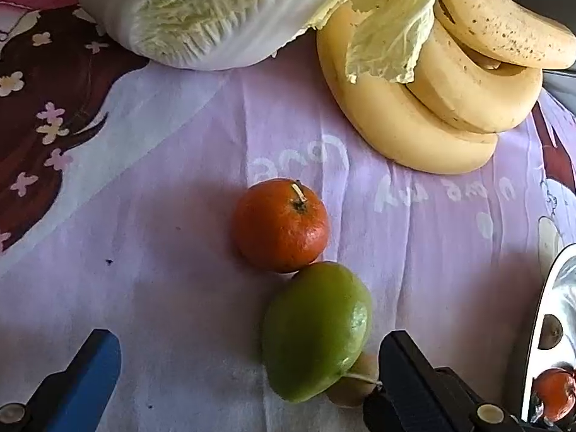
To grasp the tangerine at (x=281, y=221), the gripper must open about 0.037 m.
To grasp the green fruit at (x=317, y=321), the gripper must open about 0.049 m.
